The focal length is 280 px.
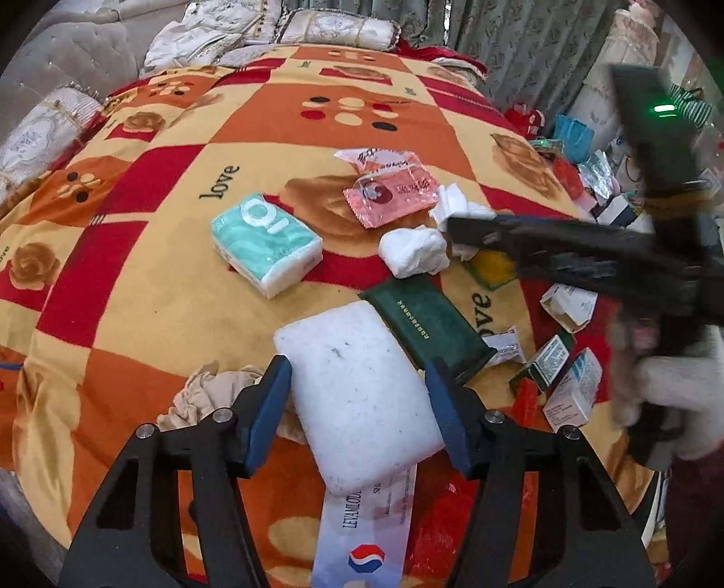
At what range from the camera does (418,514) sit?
121 millimetres

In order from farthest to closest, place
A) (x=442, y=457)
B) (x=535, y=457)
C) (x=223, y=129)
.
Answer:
(x=223, y=129) > (x=442, y=457) > (x=535, y=457)

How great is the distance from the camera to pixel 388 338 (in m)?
0.135

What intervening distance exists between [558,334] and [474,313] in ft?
0.241

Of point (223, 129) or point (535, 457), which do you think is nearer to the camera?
point (535, 457)

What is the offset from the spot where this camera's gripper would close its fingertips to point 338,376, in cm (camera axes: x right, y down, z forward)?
(-0.9, 0.1, -0.9)

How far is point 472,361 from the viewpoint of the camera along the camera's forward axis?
0.157 m

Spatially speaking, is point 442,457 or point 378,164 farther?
point 378,164

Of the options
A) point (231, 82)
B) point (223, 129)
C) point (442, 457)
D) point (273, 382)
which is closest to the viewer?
point (273, 382)

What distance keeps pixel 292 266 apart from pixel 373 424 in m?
0.110

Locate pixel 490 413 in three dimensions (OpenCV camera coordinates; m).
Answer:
(0.043, 0.038, 0.077)

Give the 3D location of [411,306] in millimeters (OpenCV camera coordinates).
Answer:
(34, 7, 178)

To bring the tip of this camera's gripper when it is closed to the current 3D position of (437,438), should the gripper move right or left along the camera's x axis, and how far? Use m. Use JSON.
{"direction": "right", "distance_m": 0.034}

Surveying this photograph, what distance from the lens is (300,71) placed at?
0.450 metres

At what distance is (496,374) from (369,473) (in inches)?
4.96

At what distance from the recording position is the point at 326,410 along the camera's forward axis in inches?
4.37

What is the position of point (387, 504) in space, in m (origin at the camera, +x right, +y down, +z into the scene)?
(0.014, 0.102, 0.108)

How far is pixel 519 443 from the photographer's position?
6.2 centimetres

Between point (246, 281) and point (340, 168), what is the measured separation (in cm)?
15.8

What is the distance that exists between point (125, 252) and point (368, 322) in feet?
0.718

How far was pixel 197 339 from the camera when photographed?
0.159 meters

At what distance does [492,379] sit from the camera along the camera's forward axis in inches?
6.87

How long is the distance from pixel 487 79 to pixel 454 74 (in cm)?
126.3

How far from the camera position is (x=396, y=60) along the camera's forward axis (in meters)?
0.643

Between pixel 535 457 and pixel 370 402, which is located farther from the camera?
pixel 370 402

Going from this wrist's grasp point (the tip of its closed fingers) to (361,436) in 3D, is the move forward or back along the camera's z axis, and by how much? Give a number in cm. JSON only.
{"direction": "back", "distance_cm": 2.6}

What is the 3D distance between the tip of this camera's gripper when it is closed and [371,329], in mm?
21
